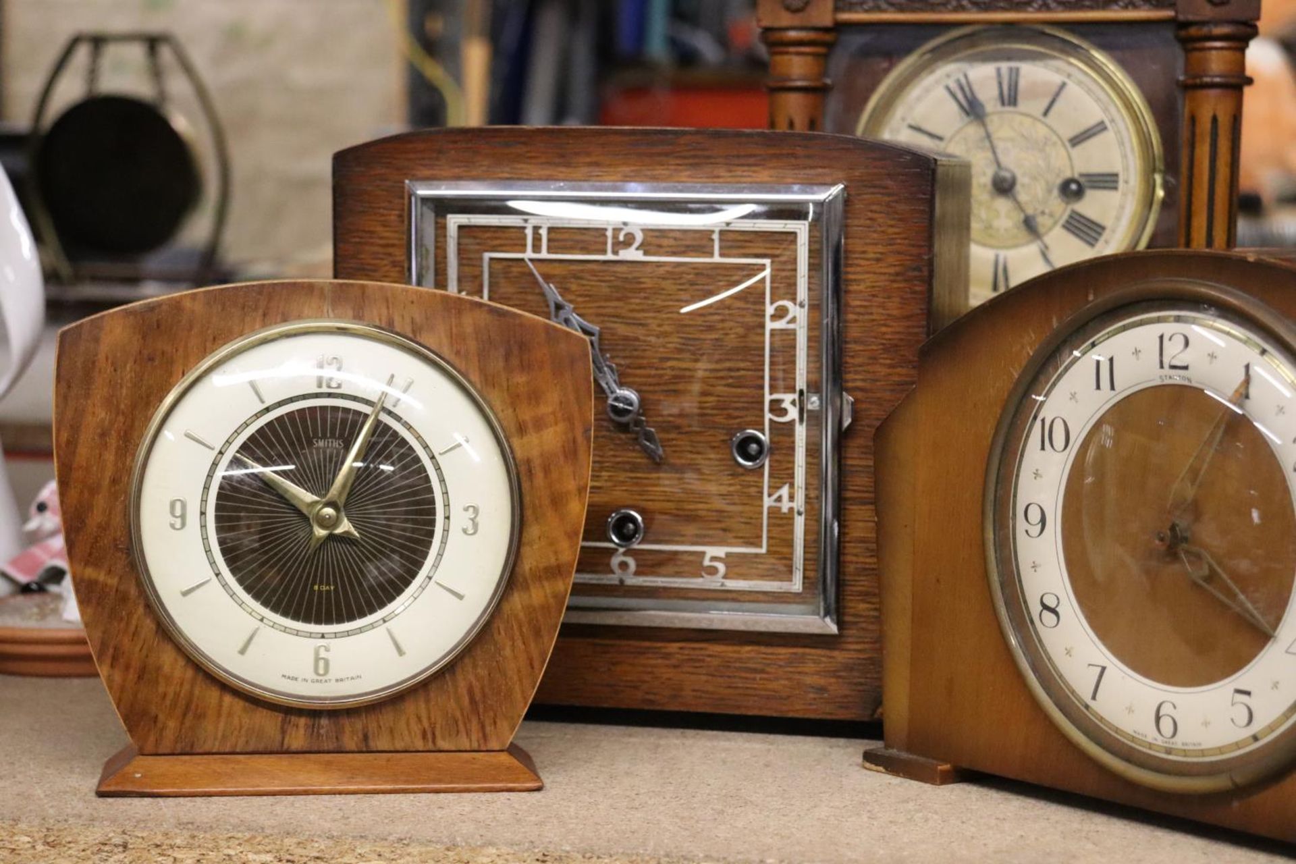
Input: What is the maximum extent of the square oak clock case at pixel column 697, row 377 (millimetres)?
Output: 237 mm.
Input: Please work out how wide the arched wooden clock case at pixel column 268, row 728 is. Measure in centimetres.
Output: 17.6 cm.
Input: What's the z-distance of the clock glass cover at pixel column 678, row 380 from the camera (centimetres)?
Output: 86.8 cm.
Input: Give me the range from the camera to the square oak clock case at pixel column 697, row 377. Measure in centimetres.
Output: 86.8 cm.
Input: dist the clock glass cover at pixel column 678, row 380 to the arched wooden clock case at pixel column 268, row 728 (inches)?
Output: 7.7 in.
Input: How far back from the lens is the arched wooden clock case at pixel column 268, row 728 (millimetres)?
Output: 802 mm.
